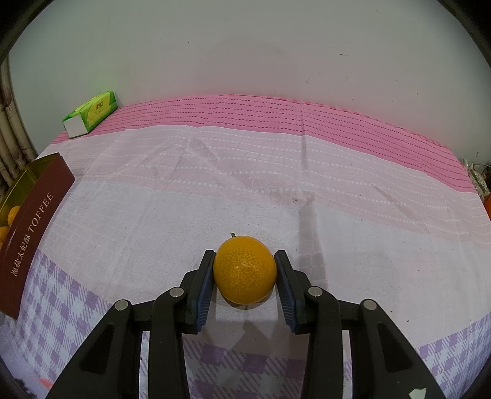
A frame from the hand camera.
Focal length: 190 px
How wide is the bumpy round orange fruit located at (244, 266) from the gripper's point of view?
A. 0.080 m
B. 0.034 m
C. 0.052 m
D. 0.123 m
B. 0.034 m
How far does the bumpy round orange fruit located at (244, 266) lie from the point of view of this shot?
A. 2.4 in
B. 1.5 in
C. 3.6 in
C. 3.6 in
